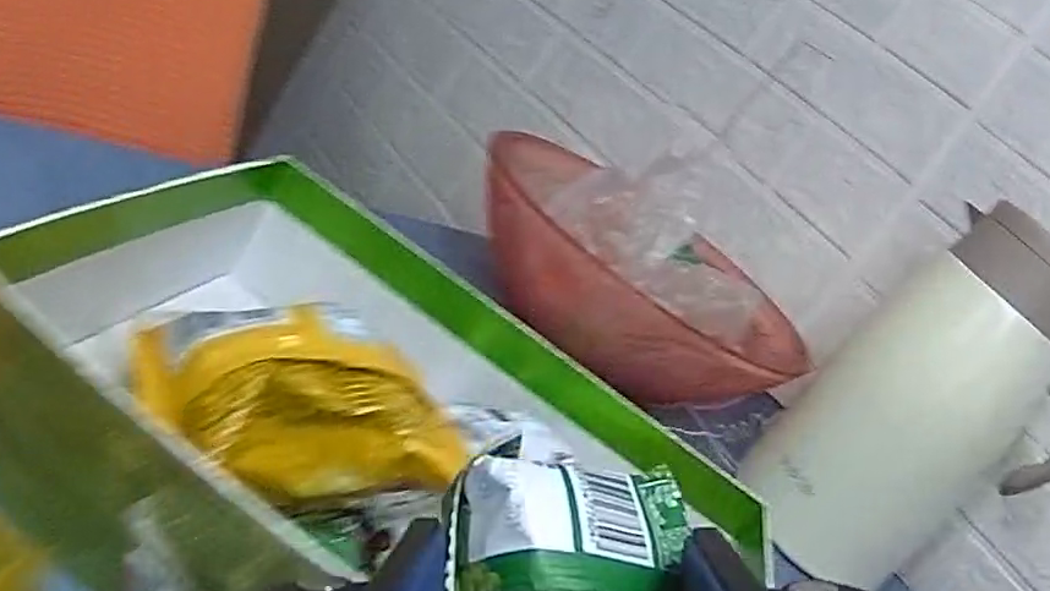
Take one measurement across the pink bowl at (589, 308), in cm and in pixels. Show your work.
True size ≈ 19.9 cm
Opposite edges: (487, 185), (752, 393)
Apparent size = √((752 − 487)² + (393 − 185)²) = 337 px
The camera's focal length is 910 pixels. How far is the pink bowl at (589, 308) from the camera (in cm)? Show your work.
Depth = focal length × true size / apparent size = 910 × 19.9 / 337 = 53.7 cm
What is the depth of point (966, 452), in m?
0.504
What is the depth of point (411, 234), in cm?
60.4
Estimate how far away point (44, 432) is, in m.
0.214
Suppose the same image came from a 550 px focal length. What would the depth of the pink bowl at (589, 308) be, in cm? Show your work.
Depth = focal length × true size / apparent size = 550 × 19.9 / 337 = 32.5 cm
